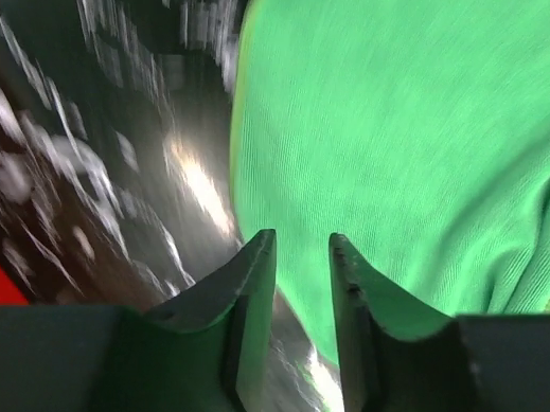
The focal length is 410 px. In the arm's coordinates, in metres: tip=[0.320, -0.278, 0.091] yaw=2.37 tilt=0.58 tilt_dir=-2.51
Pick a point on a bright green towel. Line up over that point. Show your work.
Bright green towel: at (439, 109)
Going straight down, the gripper lands at: (289, 187)
Gap right in the image ~ 0.078 m
Gap up in the image ~ 0.041 m
Image right, in the arm's axes = (cos(yaw), sin(yaw)) = (cos(2.37), sin(2.37)) = (-0.717, 0.697)
Image up, in the arm's axes = (-sin(yaw), cos(yaw)) = (-0.697, -0.717)
Move = gap right * image right + gap up * image up = 0.078 * (-0.717, 0.697) + 0.041 * (-0.697, -0.717) = (-0.085, 0.025) m
Goal = tip + move = (0.320, -0.278) + (-0.085, 0.025) = (0.235, -0.253) m
Length of the move = sqrt((-0.085)**2 + 0.025**2) = 0.089 m
Lined up before the move (within 0.02 m)? 0.089 >= 0.02, so no
